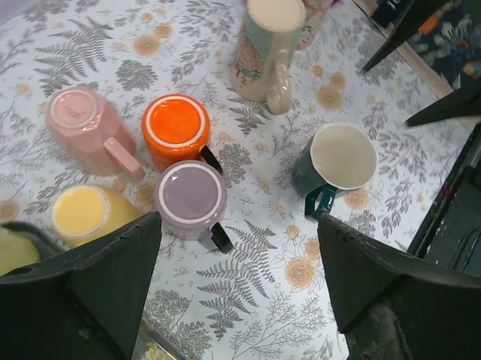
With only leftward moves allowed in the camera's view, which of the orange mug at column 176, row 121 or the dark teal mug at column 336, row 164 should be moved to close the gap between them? The dark teal mug
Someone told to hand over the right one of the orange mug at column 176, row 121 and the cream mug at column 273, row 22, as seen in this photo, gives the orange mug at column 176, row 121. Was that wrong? Yes
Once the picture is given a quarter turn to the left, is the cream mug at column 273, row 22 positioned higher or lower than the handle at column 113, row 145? Higher
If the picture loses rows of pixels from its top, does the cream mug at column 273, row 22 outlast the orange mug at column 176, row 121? No
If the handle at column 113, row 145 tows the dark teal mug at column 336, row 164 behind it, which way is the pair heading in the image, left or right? Left
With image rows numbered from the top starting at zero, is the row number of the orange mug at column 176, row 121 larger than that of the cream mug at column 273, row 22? Yes
